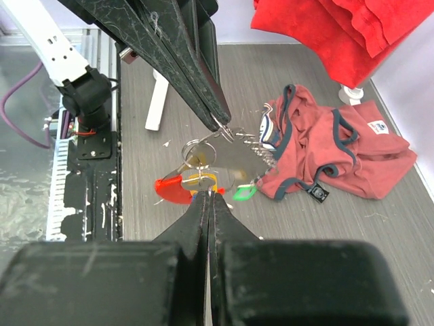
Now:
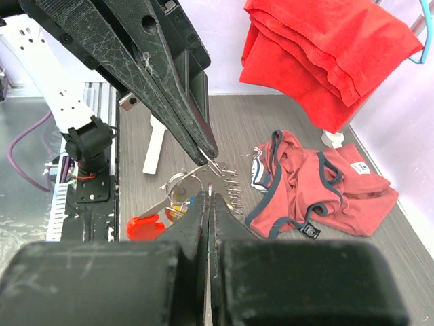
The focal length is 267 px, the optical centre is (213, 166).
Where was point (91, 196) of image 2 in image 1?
[93, 153]
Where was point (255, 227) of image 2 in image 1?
[261, 187]
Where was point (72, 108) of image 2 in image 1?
[65, 57]
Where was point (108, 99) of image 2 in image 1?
[107, 48]
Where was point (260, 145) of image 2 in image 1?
[270, 101]
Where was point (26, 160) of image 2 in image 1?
[25, 114]
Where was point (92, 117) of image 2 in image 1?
[87, 67]
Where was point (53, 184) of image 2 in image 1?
[53, 140]
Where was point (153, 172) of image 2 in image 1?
[156, 128]
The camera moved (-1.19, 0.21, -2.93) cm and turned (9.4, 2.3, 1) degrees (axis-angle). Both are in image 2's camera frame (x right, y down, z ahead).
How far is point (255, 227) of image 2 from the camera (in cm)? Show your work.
Match in image 1: (261, 187)
Lens distortion: small
With the camera's turn undone = (261, 187) rotated by (-9.4, -2.3, -1) degrees = (252, 231)
Shift in y = 231 - 227 = 4 px, too small to triangulate
Depth by eye ≈ 57.4 cm
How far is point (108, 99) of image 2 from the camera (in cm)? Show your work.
Match in image 1: (107, 48)
Lens distortion: small
With the camera's turn undone = (107, 48) rotated by (-9.4, -2.3, -1) degrees = (99, 98)
Shift in x = 99 - 108 = -9 px, too small to triangulate
Depth by eye ≈ 76.5 cm
